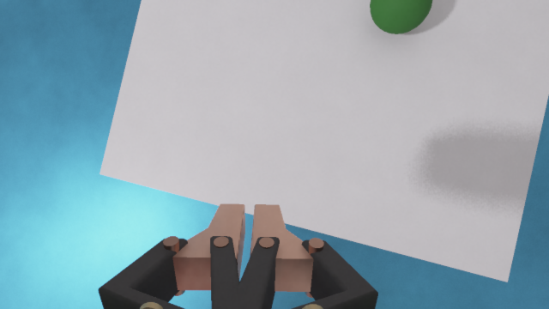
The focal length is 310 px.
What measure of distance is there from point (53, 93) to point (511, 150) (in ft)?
1.292

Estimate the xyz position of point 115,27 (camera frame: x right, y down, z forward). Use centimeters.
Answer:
(-14.7, -11.7, 28.5)

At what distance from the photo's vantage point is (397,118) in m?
0.243

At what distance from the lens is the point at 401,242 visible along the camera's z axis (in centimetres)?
23.8

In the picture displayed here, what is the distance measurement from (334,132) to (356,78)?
0.154 feet

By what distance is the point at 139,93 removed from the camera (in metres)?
0.278

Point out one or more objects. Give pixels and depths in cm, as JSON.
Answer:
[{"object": "ball", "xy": [399, 14], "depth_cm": 21.2}]

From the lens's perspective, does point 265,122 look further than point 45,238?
No

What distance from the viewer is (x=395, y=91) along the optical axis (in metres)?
0.245

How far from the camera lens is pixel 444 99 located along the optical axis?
239 mm

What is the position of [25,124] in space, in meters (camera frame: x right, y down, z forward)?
(-0.238, -0.028, 0.295)

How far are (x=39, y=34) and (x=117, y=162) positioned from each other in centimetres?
15.0

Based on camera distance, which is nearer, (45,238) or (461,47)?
(461,47)

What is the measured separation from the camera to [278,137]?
25.7 centimetres

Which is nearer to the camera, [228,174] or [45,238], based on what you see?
[228,174]

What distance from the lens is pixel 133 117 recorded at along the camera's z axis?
27.8 cm

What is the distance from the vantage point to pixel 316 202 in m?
0.250

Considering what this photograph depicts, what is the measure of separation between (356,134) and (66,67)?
273 millimetres
